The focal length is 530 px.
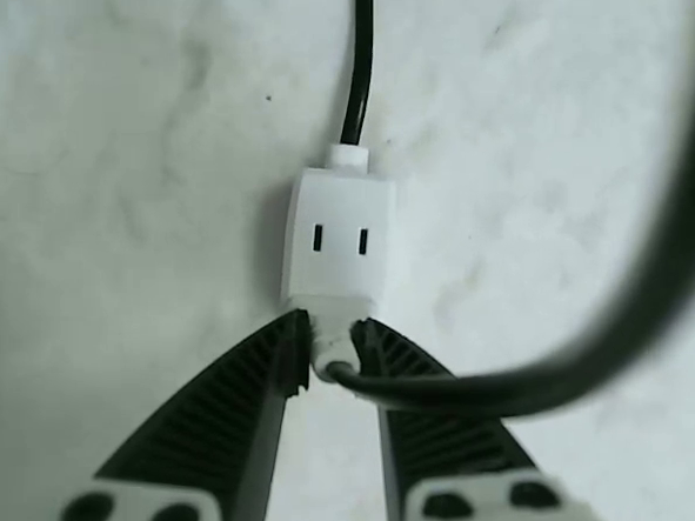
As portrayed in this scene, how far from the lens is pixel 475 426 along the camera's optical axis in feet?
0.312

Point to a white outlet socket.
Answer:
[338, 247]

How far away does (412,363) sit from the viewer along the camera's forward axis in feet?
0.381

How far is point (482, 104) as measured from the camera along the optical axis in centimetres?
13.7

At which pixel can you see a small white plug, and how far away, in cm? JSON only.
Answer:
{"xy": [326, 355], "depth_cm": 11.8}

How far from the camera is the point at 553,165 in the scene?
0.457 ft

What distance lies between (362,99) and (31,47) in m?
0.090

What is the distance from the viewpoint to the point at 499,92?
136mm

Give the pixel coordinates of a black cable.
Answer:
[536, 376]

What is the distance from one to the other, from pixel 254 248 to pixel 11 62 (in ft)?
0.271

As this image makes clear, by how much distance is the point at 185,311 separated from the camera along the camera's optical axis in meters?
0.151

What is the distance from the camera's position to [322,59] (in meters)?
0.136

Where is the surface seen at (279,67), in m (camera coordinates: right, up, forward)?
(-0.018, 0.050, 0.137)

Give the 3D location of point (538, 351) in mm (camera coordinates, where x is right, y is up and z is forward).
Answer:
(53, -25, 149)

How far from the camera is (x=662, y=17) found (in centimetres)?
13.2

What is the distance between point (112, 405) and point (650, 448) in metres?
0.156

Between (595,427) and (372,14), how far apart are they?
0.128 meters
